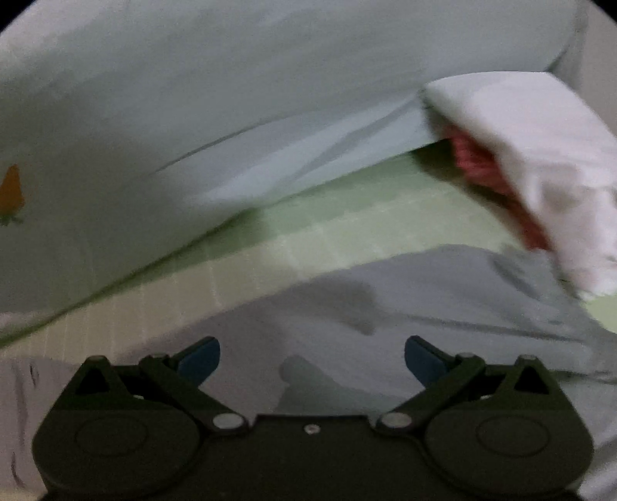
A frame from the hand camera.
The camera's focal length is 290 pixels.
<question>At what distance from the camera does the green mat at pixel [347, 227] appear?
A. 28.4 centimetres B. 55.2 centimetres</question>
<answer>A. 28.4 centimetres</answer>
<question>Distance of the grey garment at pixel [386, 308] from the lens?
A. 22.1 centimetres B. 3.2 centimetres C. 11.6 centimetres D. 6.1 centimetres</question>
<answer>A. 22.1 centimetres</answer>
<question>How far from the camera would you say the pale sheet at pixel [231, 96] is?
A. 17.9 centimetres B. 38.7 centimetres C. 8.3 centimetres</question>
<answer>A. 17.9 centimetres</answer>
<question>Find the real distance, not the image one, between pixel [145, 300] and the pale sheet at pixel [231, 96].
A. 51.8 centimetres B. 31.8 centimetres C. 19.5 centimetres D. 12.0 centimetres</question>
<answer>C. 19.5 centimetres</answer>
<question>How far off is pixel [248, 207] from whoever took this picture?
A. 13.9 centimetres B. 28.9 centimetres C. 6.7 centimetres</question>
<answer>B. 28.9 centimetres</answer>
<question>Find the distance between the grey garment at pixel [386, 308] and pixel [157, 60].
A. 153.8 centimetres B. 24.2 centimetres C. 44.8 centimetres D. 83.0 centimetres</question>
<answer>B. 24.2 centimetres</answer>
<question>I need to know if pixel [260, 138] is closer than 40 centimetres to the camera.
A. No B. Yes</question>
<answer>B. Yes</answer>
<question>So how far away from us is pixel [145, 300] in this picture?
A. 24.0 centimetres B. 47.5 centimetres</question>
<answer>A. 24.0 centimetres</answer>
